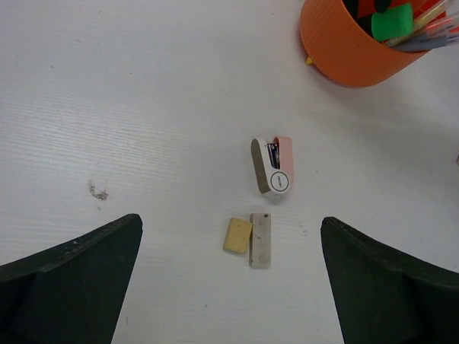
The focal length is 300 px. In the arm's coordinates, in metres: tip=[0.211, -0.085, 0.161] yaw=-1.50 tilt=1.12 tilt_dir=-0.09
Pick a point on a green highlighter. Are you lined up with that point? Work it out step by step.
Green highlighter: at (392, 21)
Where the gripper would land if lowered straight down: (186, 235)
Offset right in the image ≈ 0.160 m
Offset up in the image ≈ 0.191 m
Image right, in the arm's axes = (cos(yaw), sin(yaw)) = (cos(-1.50), sin(-1.50)) = (0.071, -0.997)
Image up, in the arm's axes = (-sin(yaw), cos(yaw)) = (0.997, 0.071)
Move = offset right · image right + offset up · image up = 0.160 · (0.071, -0.997) + 0.191 · (0.997, 0.071) = (0.202, -0.146) m
New position = tip + move = (0.211, -0.085) + (0.202, -0.146) = (0.413, -0.231) m
Length of the move = √(0.202² + (-0.146)²) = 0.249 m
Lined up (within 0.02 m)? 0.249 ≥ 0.02, so no
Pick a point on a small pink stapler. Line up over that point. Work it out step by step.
Small pink stapler: at (274, 166)
Where the gripper would land if lowered straight down: (186, 235)
Offset right in the image ≈ 0.084 m
Offset up in the image ≈ 0.072 m
Image right, in the arm's axes = (cos(yaw), sin(yaw)) = (cos(-1.50), sin(-1.50)) = (0.071, -0.997)
Image up, in the arm's axes = (-sin(yaw), cos(yaw)) = (0.997, 0.071)
Move = offset right · image right + offset up · image up = 0.084 · (0.071, -0.997) + 0.072 · (0.997, 0.071) = (0.078, -0.079) m
New position = tip + move = (0.211, -0.085) + (0.078, -0.079) = (0.289, -0.164) m
Length of the move = √(0.078² + (-0.079)²) = 0.111 m
Lined up already (within 0.02 m)? 0.111 ≥ 0.02, so no
